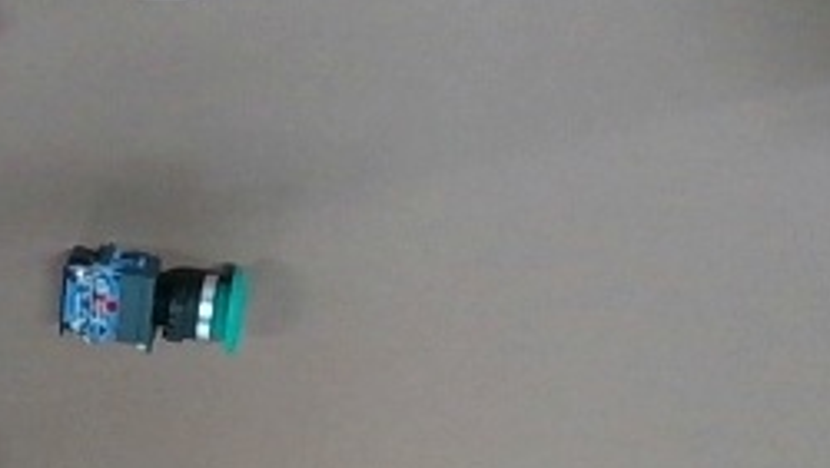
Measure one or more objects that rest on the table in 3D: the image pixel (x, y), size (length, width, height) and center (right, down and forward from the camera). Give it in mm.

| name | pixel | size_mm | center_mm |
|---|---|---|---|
| small blue electronic component | [111, 293] | [78, 41, 30] | [-113, 29, 556] |

